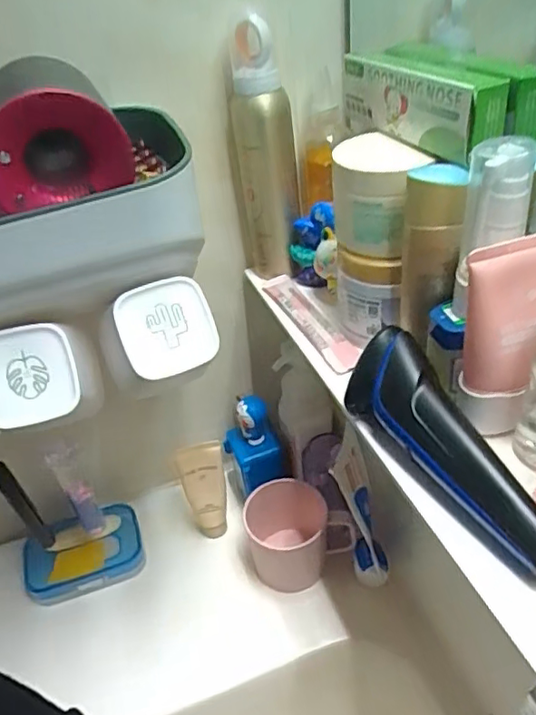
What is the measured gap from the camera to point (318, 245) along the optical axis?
0.46m

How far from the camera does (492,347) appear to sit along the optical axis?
12.00 inches

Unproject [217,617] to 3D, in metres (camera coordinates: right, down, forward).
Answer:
(-0.051, 0.259, 0.581)

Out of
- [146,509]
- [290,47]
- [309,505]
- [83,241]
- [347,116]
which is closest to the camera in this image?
[83,241]

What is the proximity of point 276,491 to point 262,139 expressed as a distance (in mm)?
305

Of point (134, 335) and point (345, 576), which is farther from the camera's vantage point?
point (345, 576)

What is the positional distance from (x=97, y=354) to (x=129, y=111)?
17.6 centimetres

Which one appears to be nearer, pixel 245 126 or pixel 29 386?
pixel 29 386

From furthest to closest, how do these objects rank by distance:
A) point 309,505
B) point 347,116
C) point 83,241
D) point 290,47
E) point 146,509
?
point 146,509, point 309,505, point 347,116, point 290,47, point 83,241

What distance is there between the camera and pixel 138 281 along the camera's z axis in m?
0.37

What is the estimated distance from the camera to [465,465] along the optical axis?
29.8cm

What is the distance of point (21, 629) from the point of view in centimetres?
55.8

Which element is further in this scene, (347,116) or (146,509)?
(146,509)

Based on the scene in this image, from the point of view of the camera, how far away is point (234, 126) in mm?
443

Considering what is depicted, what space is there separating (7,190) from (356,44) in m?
0.28

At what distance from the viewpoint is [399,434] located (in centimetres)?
32.6

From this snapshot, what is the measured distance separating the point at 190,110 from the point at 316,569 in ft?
1.36

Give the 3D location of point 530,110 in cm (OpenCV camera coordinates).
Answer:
(13.8, -13.0, 31.2)

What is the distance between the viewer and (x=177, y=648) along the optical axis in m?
0.57

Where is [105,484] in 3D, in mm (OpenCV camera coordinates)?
(-190, 149, 682)

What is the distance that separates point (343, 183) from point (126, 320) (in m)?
0.16

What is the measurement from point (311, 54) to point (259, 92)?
4.5 cm

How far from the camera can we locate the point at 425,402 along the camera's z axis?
12.50 inches
